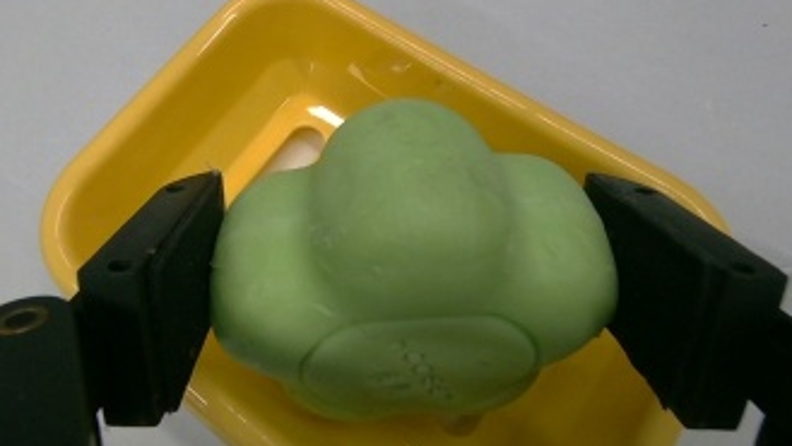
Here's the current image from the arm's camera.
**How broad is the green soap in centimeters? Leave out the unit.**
5.5

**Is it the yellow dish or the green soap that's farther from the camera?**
yellow dish

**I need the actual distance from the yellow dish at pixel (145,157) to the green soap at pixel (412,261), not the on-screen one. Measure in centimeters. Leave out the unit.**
8.8

